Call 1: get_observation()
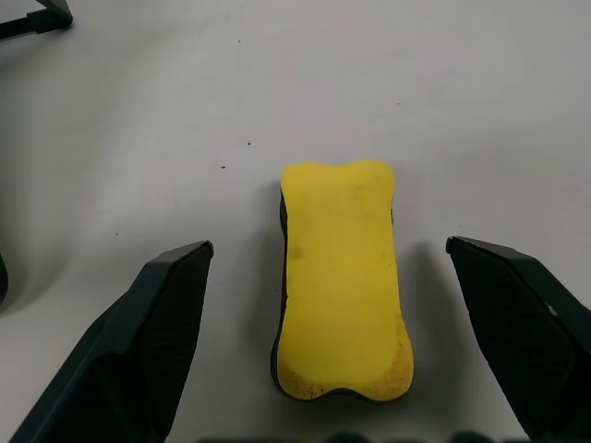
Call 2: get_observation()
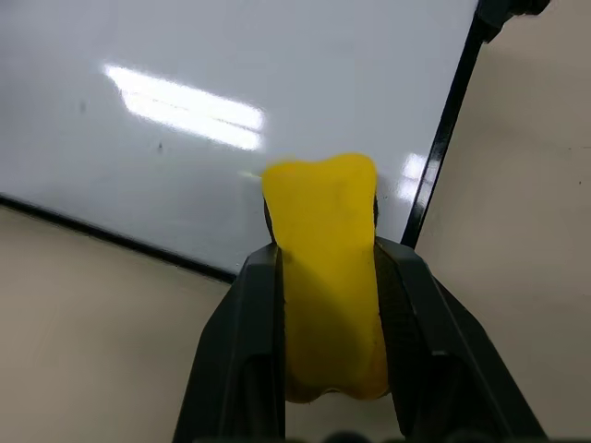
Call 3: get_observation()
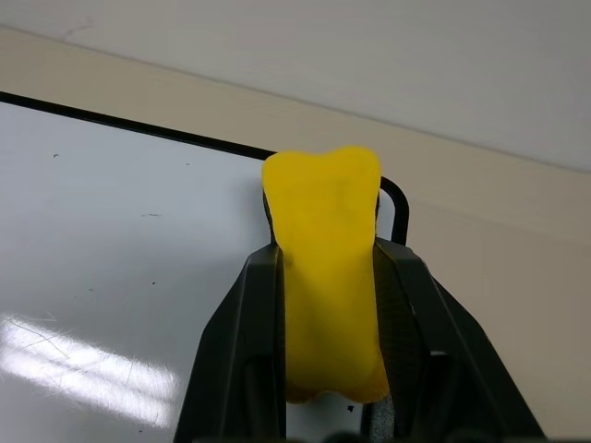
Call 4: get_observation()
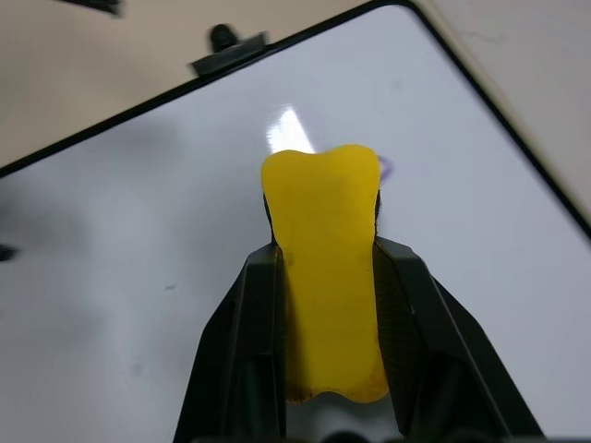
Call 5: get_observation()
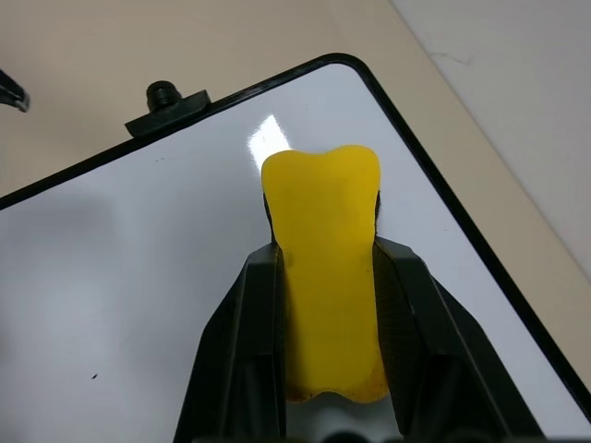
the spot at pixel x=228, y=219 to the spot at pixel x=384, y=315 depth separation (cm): 4
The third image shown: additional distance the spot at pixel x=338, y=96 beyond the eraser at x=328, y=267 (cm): 10
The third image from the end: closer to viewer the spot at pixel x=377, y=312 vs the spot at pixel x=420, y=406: spot at pixel x=420, y=406
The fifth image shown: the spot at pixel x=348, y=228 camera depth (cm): 10
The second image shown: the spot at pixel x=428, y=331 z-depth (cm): 6
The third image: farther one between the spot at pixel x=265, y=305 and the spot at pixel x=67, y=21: spot at pixel x=67, y=21
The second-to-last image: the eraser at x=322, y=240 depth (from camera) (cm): 10
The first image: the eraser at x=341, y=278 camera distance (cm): 10
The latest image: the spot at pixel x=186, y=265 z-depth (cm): 12
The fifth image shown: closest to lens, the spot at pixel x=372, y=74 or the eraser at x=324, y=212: eraser at x=324, y=212
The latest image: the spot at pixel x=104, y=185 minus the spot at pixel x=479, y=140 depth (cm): -4
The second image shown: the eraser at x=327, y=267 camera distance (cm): 9
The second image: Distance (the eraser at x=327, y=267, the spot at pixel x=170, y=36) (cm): 10
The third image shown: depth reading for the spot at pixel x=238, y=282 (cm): 8
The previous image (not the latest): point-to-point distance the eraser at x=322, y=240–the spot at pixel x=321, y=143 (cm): 5
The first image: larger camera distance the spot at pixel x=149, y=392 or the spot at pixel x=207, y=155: spot at pixel x=207, y=155
